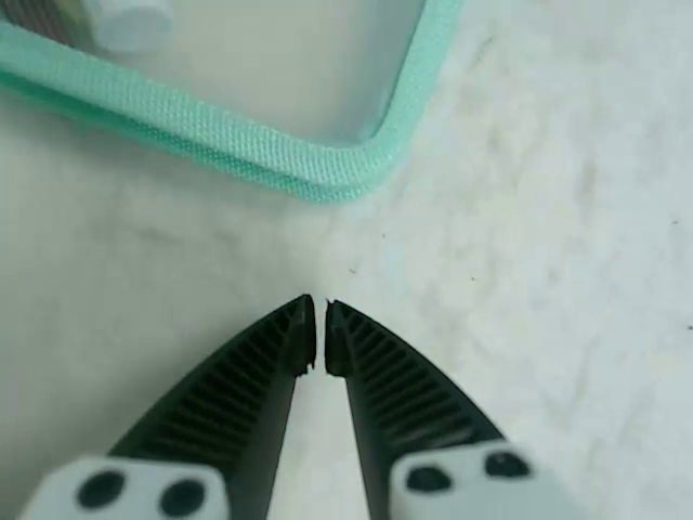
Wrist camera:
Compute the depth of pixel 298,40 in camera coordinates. 16.6 centimetres
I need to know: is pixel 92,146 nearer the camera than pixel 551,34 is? yes
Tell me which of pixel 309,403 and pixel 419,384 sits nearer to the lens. pixel 419,384
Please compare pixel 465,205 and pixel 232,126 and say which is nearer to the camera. pixel 232,126
